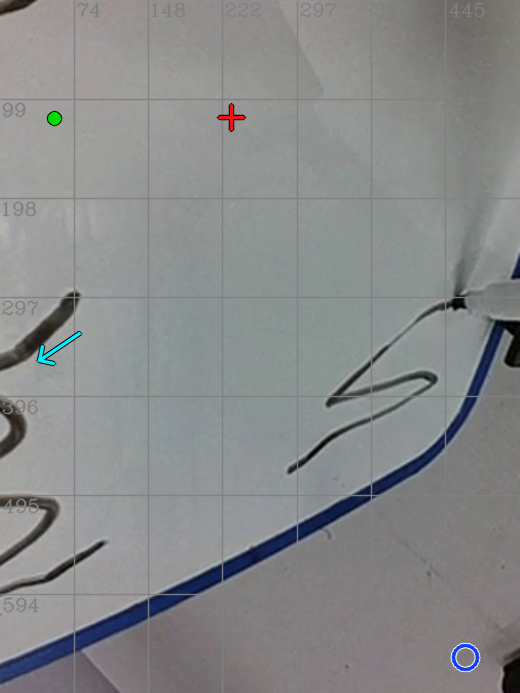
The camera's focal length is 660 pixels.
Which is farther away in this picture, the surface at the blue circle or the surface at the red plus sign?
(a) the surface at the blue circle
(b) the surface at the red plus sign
a
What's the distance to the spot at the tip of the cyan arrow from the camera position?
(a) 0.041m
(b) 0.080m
b
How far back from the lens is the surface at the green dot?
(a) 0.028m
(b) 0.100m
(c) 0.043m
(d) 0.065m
d
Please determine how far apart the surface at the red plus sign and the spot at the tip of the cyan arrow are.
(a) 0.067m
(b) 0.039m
b
